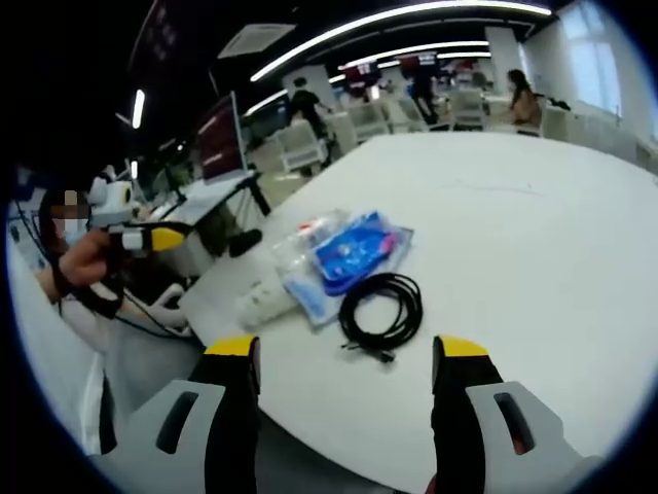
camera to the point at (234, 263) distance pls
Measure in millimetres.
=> 474 mm or so.
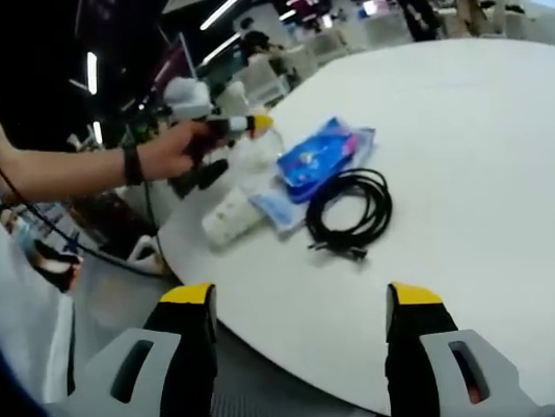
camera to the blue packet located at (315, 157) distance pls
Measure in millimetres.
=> 329 mm or so.
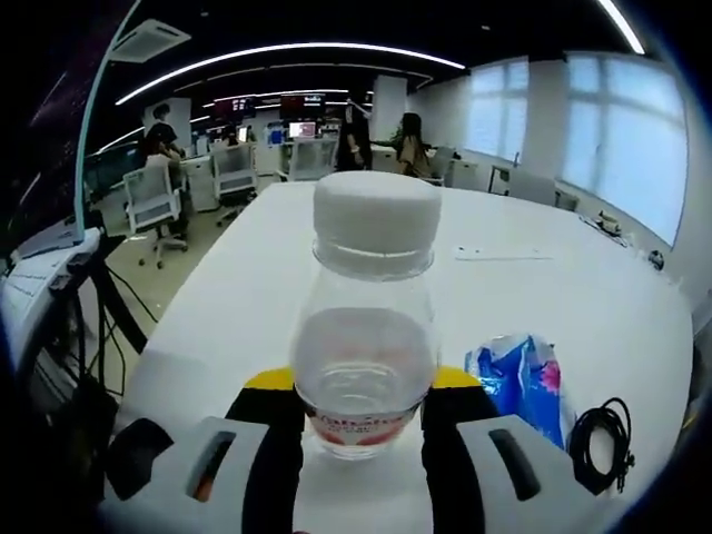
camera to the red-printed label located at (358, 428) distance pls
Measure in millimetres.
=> 74 mm or so.
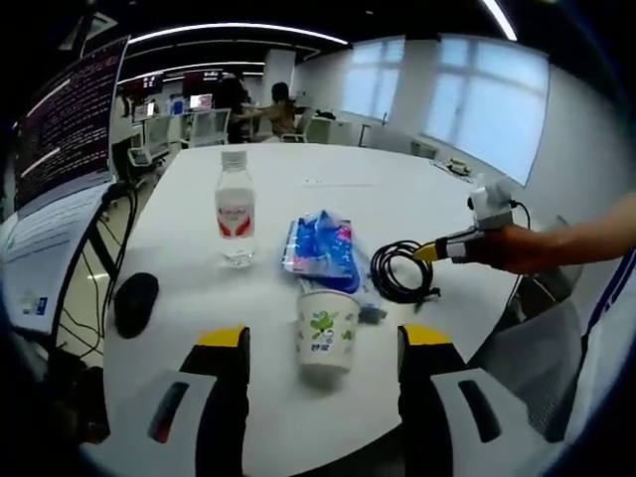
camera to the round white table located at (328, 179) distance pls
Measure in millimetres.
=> 668 mm or so.
